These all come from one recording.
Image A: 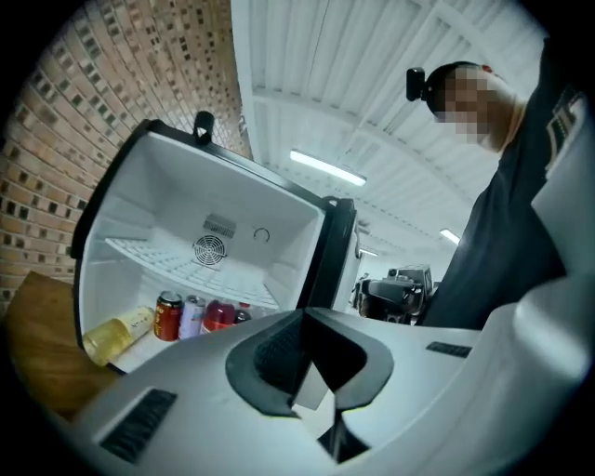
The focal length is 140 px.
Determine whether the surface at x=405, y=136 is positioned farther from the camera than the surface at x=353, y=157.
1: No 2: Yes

1

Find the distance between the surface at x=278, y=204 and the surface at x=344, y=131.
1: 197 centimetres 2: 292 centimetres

1

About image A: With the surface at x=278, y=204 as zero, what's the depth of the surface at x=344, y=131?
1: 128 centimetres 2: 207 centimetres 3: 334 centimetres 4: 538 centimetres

1

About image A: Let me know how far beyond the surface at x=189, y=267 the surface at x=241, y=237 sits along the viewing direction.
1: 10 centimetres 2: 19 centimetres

1

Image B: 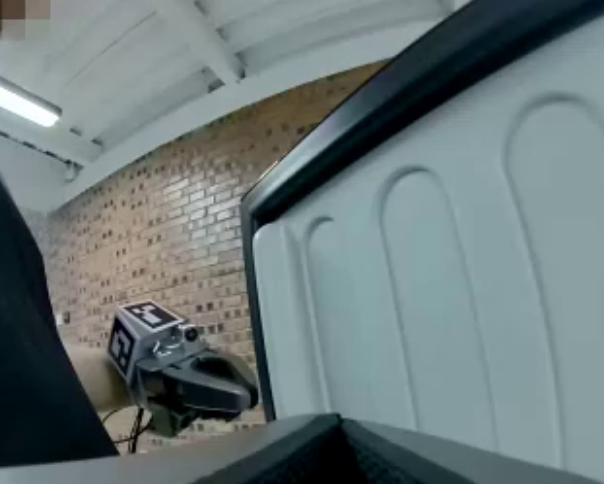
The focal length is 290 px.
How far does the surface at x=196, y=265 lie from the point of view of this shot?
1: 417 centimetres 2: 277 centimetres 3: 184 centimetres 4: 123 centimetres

3

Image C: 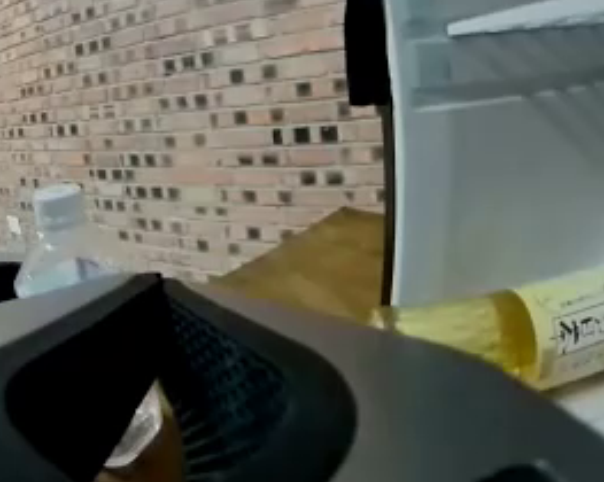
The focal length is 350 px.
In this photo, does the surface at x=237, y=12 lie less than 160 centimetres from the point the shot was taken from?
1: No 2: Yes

2

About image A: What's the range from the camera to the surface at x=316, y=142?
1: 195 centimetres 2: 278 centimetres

1

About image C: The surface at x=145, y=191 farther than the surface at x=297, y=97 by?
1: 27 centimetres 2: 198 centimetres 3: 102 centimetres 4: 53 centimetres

1

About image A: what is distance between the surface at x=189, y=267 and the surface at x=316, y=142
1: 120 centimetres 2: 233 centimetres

2

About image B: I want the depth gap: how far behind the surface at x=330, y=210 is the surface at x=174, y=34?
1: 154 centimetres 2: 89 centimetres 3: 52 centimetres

1

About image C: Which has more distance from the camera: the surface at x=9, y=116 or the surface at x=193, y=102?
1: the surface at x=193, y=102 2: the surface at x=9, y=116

2

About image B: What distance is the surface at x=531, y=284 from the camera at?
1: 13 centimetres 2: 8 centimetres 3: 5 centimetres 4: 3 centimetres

2

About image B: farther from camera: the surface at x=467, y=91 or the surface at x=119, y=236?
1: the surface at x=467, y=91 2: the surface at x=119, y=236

2

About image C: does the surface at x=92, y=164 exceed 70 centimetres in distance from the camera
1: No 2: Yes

2

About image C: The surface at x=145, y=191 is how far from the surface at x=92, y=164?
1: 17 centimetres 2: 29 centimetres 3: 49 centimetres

2

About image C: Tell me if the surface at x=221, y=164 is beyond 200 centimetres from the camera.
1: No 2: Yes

1

